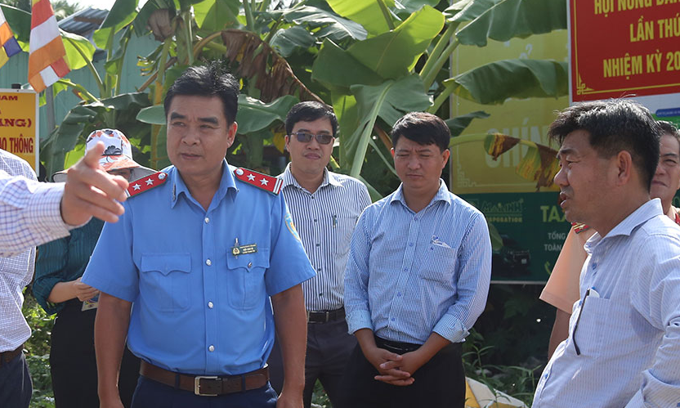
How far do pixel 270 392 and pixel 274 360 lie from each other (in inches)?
39.5

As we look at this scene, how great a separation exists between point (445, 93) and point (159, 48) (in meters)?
3.48

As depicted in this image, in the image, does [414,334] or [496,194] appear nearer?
[414,334]

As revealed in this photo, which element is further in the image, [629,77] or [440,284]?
[629,77]

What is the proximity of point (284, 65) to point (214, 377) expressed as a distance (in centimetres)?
494

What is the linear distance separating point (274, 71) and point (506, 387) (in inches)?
120

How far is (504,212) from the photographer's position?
824cm

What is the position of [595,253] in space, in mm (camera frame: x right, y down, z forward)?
(690, 135, 2664)

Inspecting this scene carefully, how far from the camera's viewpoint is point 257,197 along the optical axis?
3305 millimetres

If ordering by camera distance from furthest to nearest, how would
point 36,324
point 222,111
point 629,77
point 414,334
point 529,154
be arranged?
point 36,324 → point 529,154 → point 629,77 → point 414,334 → point 222,111

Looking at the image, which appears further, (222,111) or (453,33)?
(453,33)

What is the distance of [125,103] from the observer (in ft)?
27.7

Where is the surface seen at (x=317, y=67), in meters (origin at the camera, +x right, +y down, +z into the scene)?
(-0.17, -0.98, 6.96)

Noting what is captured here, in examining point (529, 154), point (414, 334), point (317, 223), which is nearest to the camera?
point (414, 334)

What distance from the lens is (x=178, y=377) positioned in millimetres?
3035

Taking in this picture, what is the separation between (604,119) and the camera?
2550mm

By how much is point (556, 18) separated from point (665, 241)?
4.82 m

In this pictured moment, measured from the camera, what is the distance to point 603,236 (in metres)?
2.64

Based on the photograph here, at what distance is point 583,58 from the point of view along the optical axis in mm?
6577

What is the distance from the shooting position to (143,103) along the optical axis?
28.2 ft

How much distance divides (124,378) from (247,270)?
122 cm

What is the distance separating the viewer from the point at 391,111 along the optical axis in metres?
6.85

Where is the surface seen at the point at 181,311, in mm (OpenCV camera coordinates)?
(-514, 351, 3074)
